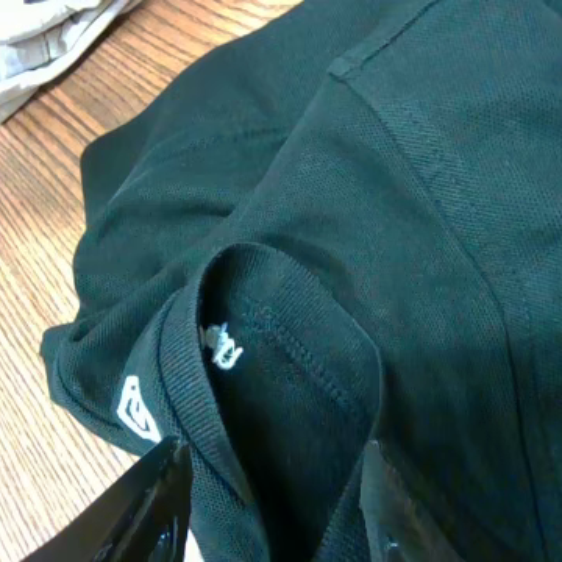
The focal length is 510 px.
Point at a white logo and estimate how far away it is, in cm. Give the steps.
Location: (139, 408)
Edges: (122, 383), (145, 440)
Size in pixels = √((145 - 122)² + (440 - 383)²) = 61 px
True size ≈ 1.6 cm
Depth = focal length × true size / size in pixels = 510 × 1.6 / 61 = 13.4 cm
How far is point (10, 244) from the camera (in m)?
0.235
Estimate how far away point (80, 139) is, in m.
0.241
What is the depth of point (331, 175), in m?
0.133
